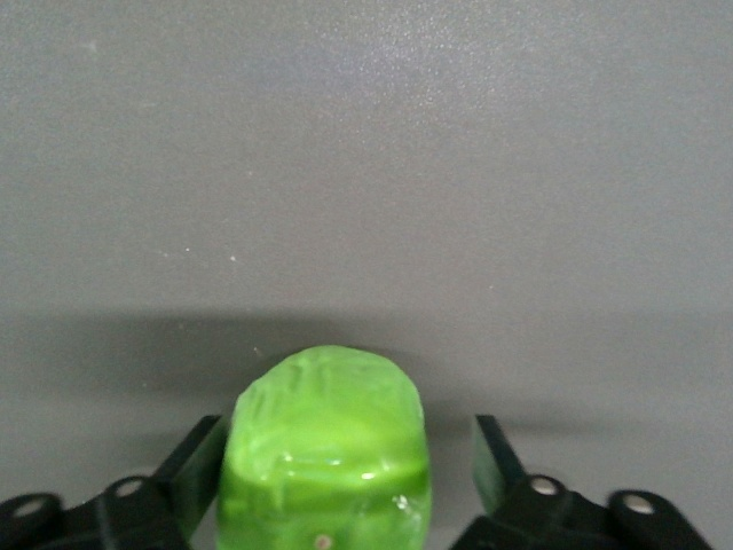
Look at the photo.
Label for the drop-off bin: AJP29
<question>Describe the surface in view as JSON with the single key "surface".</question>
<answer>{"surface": "plain grey surface with a few small pale specks"}</answer>
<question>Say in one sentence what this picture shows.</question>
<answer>A shiny, rounded green object sits between two dark gripper fingers against a plain grey surface.</answer>
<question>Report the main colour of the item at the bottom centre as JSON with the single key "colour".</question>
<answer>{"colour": "bright green"}</answer>
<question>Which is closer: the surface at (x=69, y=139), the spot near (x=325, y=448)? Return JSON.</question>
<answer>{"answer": "spot near (x=325, y=448)"}</answer>
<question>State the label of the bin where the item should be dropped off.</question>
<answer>AJP29</answer>
